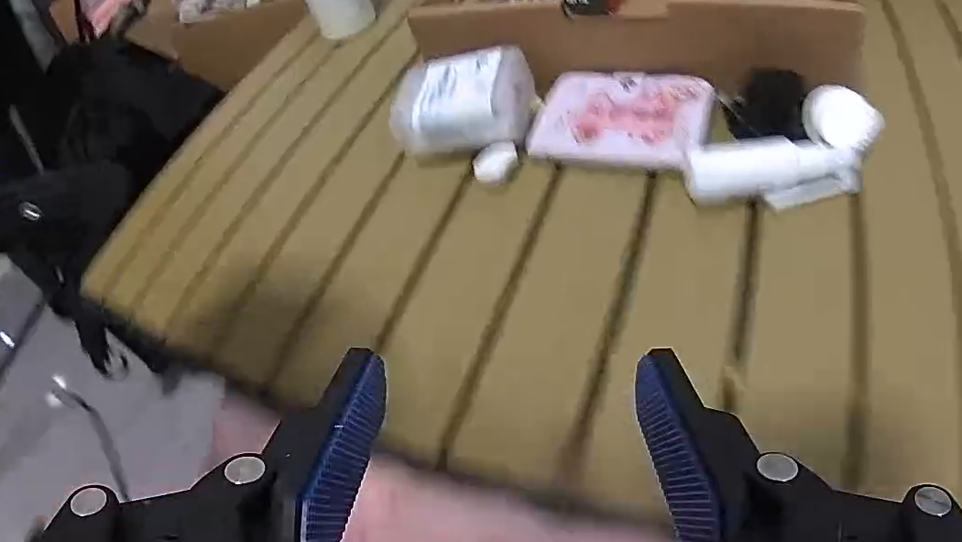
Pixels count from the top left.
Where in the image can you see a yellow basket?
not found

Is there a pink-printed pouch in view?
yes

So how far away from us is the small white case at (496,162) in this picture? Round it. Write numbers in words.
thirty-three centimetres

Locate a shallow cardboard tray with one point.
(705,27)

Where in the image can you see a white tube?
(750,170)

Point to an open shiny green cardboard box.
not in view

